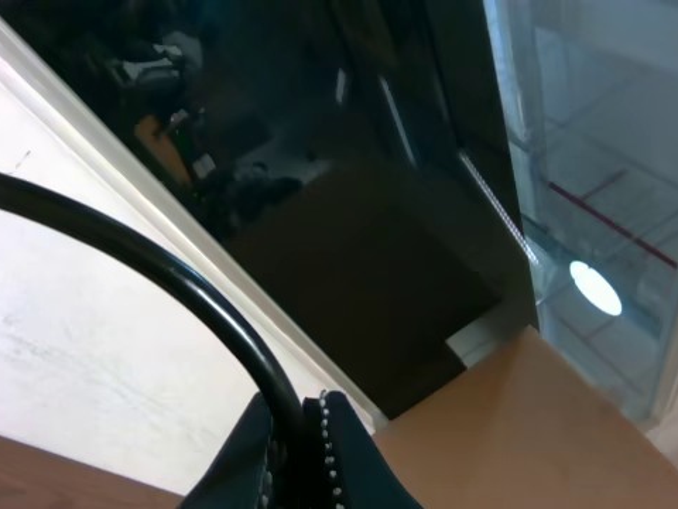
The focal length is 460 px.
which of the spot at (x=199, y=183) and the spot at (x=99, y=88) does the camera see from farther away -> I'd go with the spot at (x=199, y=183).
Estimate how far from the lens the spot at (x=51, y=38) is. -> The camera is 44.2 cm from the spot at (x=51, y=38).
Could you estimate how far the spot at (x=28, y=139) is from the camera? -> It's roughly 38.6 cm from the lens.
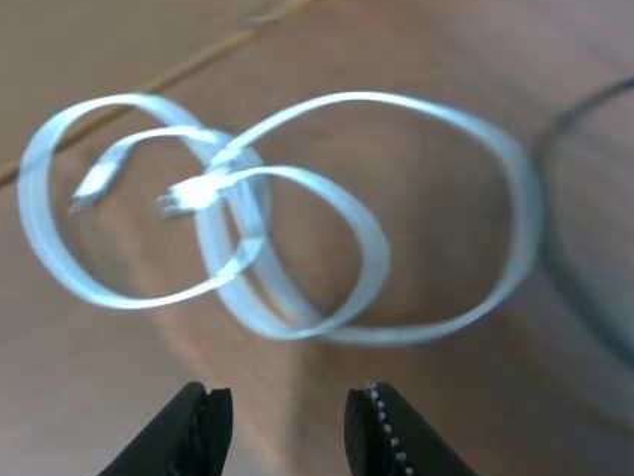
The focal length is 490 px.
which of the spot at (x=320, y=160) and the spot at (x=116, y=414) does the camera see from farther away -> I'd go with the spot at (x=320, y=160).
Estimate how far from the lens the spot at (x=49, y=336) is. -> The camera is 20.3 cm from the spot at (x=49, y=336).
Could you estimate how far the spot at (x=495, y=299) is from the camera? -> It's roughly 22.5 cm from the lens.
